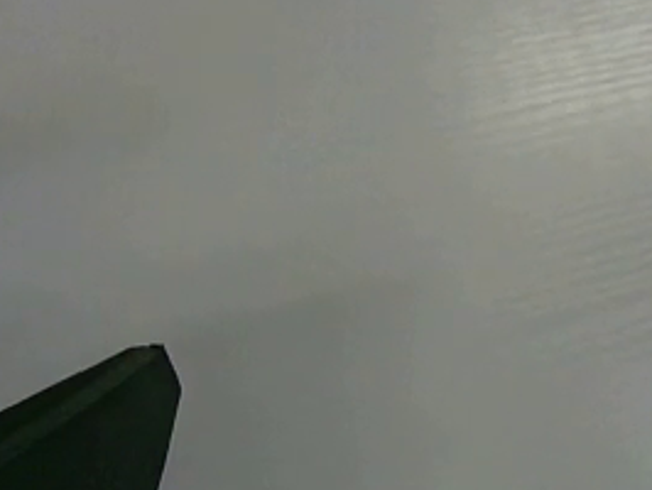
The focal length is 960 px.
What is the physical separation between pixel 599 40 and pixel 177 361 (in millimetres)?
167

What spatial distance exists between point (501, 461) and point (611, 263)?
0.07 metres

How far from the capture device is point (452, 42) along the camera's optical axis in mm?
298

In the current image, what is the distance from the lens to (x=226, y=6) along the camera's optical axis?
298 millimetres

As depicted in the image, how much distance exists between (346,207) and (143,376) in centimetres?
16.5

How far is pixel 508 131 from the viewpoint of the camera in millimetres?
301

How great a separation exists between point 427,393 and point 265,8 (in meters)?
0.13

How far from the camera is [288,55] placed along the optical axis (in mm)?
299

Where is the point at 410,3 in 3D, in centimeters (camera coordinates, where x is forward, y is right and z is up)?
(29.7, 2.6, 7.5)

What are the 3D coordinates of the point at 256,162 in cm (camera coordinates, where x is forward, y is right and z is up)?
(30.3, -2.1, 2.5)

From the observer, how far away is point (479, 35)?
0.976 ft

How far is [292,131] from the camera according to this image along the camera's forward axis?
302mm

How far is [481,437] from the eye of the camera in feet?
1.03

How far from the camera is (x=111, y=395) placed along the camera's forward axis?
0.434 ft

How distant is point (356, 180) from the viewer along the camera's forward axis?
0.996 feet

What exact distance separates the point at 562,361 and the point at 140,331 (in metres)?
0.13

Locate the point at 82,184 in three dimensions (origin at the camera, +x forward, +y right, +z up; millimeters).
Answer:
(304, -72, 18)

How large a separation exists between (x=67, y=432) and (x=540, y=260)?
8.33 inches
